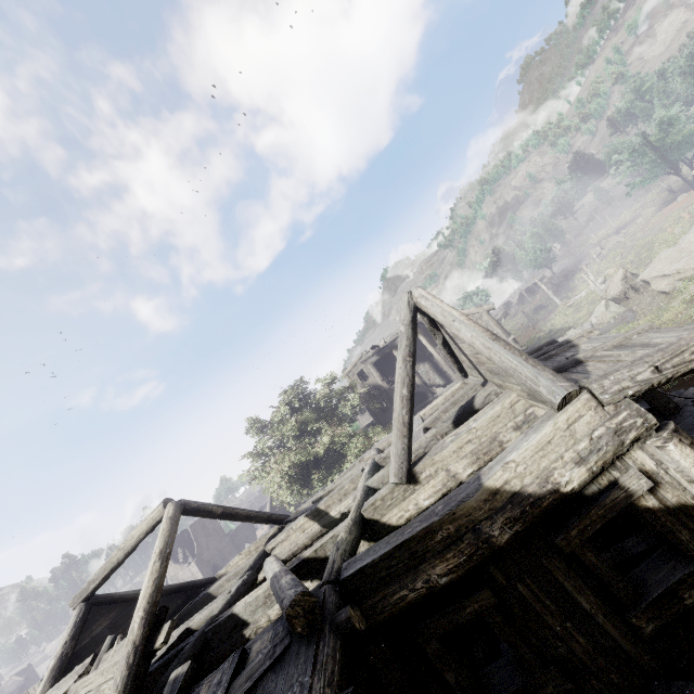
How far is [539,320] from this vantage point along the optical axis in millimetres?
47844

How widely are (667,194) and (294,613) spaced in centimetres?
7145

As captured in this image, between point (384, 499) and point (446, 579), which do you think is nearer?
point (446, 579)

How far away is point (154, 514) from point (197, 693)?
6020mm

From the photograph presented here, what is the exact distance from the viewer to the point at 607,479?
4414 millimetres

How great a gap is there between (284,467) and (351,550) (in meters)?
14.0

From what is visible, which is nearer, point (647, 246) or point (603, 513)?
point (603, 513)

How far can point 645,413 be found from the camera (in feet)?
13.9

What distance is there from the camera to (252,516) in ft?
40.5

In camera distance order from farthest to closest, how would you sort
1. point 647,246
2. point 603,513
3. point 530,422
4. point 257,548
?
point 647,246 → point 257,548 → point 530,422 → point 603,513

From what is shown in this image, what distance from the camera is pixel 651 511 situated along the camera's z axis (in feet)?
13.8

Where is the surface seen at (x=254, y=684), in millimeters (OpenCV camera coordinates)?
(-1166, 4247, 4363)

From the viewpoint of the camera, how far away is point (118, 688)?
6.30 m

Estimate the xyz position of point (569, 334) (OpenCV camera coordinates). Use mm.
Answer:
(17570, -983, 27359)

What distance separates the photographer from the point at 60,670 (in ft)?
30.5

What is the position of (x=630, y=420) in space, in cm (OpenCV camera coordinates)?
(350, 90, 429)

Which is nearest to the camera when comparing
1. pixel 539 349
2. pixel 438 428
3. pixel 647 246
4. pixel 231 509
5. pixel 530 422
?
pixel 530 422

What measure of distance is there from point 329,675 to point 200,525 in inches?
2056

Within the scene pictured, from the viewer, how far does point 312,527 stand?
11570mm

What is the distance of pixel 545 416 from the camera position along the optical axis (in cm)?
482

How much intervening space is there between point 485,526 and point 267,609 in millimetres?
5770

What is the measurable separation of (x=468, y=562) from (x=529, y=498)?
116 cm

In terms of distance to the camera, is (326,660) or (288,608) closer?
(326,660)
